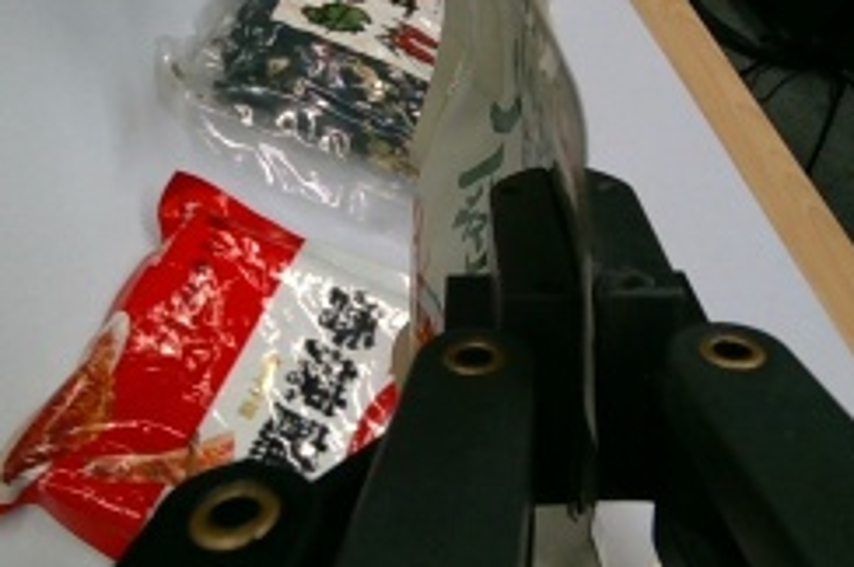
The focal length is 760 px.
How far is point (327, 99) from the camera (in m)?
0.375
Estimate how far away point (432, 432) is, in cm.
6.0
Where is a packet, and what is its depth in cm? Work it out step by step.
Location: (236, 369)
Endpoints: (117, 553), (314, 247)
Size in the image = √((314 − 117)² + (553 − 247)²) = 364 px
Real size ≈ 13.5 cm
Depth = focal length × real size / size in the image = 760 × 13.5 / 364 = 28.2 cm
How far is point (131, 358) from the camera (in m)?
0.281
